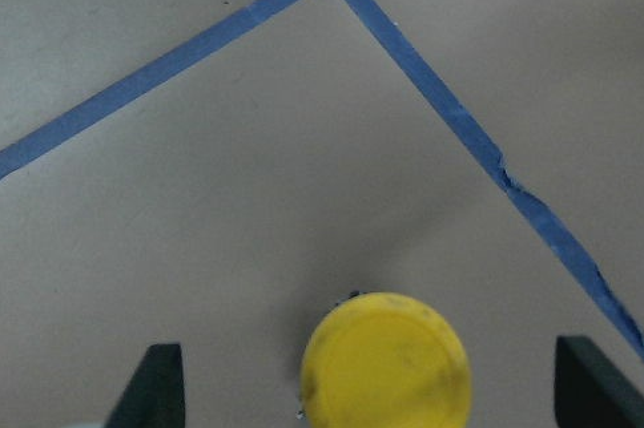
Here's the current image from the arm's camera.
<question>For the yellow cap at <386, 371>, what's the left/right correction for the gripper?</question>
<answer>0.2 inches right</answer>
